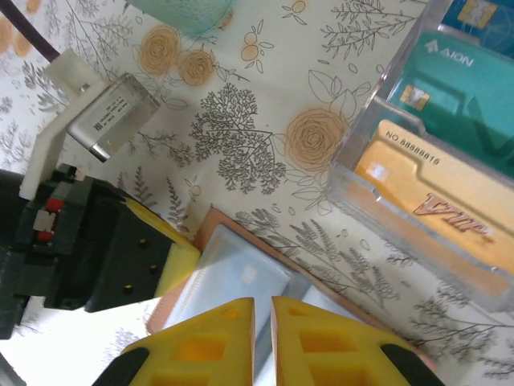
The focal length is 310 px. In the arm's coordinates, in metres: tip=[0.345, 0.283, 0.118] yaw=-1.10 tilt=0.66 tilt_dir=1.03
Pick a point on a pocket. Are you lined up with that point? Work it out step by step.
Pocket: pixel (241, 273)
Where the gripper would land if lowered vertically: (326, 267)
Gap right in the image ~ -0.051 m
Gap up in the image ~ -0.004 m
Image right, in the arm's axes = (cos(yaw), sin(yaw)) = (cos(-1.10), sin(-1.10)) = (0.454, -0.891)
Image up, in the arm's axes = (-sin(yaw), cos(yaw)) = (0.891, 0.454)
Move = gap right * image right + gap up * image up = -0.051 * (0.454, -0.891) + (-0.004) * (0.891, 0.454) = (-0.027, 0.044) m
New position = tip + move = (0.345, 0.283) + (-0.027, 0.044) = (0.318, 0.327) m
Length of the move = sqrt((-0.027)**2 + 0.044**2) = 0.052 m
Lined up (within 0.02 m)? 0.052 >= 0.02, so no
